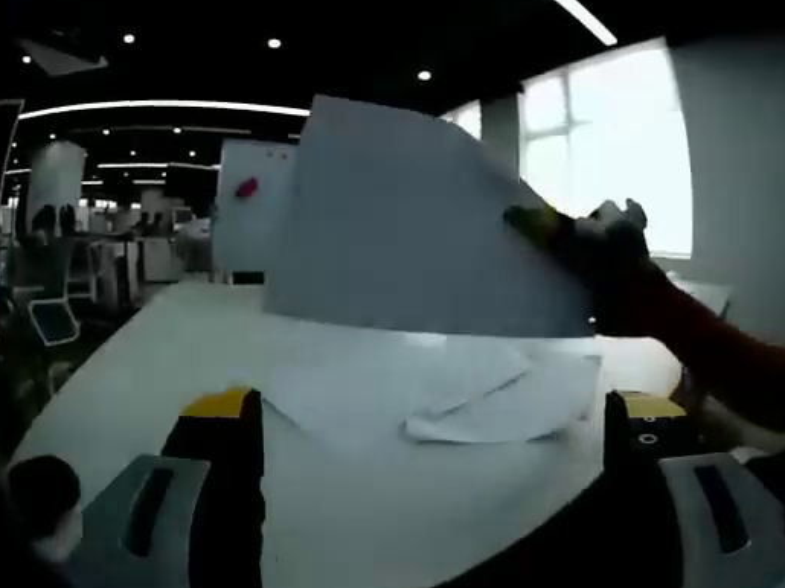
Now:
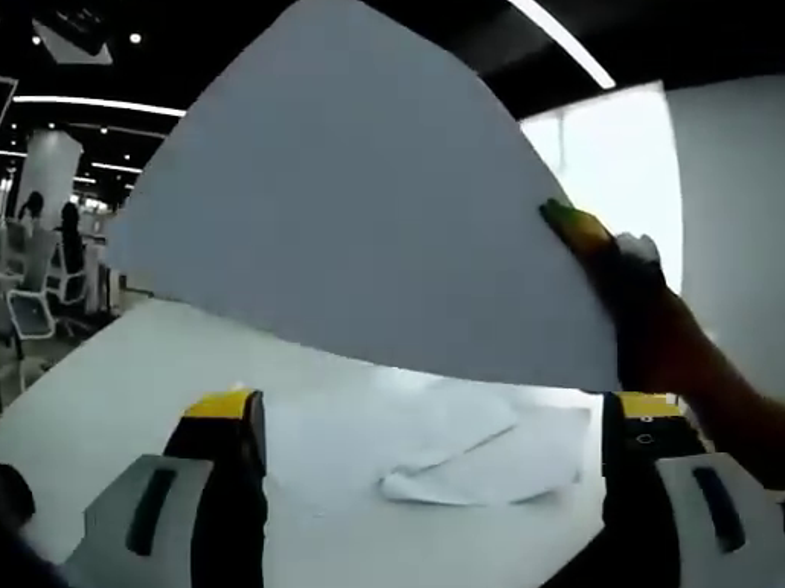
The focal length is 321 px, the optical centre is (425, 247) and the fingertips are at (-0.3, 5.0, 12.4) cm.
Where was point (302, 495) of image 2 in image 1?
[330, 441]
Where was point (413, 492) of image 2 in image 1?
[433, 434]
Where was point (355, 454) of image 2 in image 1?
[378, 404]
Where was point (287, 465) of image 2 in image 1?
[314, 417]
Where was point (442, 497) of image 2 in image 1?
[460, 437]
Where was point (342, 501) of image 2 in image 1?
[368, 444]
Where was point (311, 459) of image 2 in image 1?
[337, 411]
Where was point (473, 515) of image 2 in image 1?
[489, 452]
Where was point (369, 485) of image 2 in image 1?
[393, 428]
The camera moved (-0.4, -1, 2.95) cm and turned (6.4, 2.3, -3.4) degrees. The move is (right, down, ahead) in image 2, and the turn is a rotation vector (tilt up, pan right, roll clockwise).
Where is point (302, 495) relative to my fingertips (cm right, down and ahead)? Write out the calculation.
Same point in image 1: (330, 441)
Lens distortion: too large to triangulate
Estimated depth ≈ 20.8 cm
Right of the camera ≈ -11.1 cm
Down from the camera ≈ 22.5 cm
From the fingertips = (right, down, depth) − fingertips = (-11.1, 22.5, 20.8) − (-0.3, 5.0, 12.4) = (-10.8, 17.5, 8.4) cm
Would the fingertips close on that exact spot? no
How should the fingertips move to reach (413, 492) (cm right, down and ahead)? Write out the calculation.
Same point in image 1: (433, 434)
Lens distortion: too large to triangulate
Estimated depth ≈ 24.2 cm
Right of the camera ≈ -1.1 cm
Down from the camera ≈ 23.7 cm
From the fingertips = (right, down, depth) − fingertips = (-1.1, 23.7, 24.2) − (-0.3, 5.0, 12.4) = (-0.8, 18.7, 11.8) cm
Would the fingertips close on that exact spot? no
